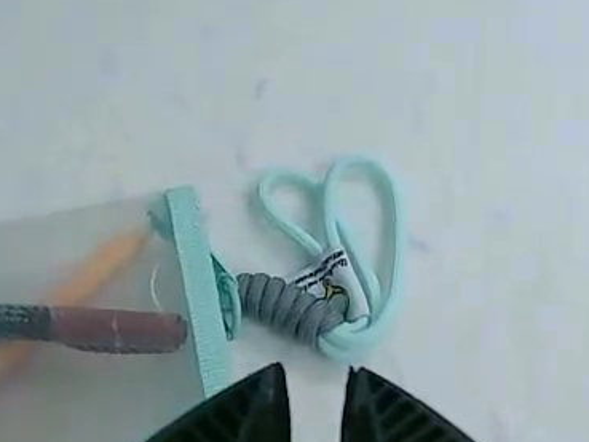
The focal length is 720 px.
Pixel 557,47 lies at roughly 0.343 m from the camera.
Measured point to point, pixel 442,72 and pixel 275,385 are 0.238 m apart.
As the crow flies, pixel 557,47 to pixel 177,246 is 0.204 m.
From where the picture was taken, pixel 358,157 is about 0.304 m away.
